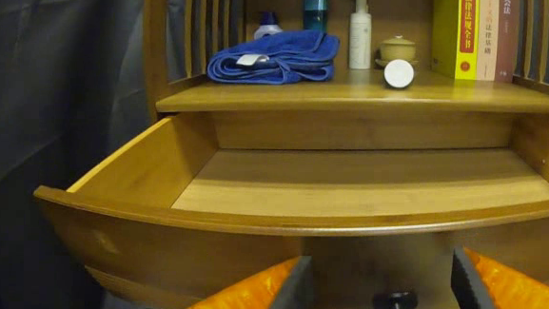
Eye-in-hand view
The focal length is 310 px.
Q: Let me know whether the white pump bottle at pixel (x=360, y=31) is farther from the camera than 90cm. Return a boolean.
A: False
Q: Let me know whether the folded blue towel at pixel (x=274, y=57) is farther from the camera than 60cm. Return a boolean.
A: False
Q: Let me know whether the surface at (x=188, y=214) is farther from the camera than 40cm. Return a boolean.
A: False
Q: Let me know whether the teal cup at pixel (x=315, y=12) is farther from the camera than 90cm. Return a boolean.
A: False
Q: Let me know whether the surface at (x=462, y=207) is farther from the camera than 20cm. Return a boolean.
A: True
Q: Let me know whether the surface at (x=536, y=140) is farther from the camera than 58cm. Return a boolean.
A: False
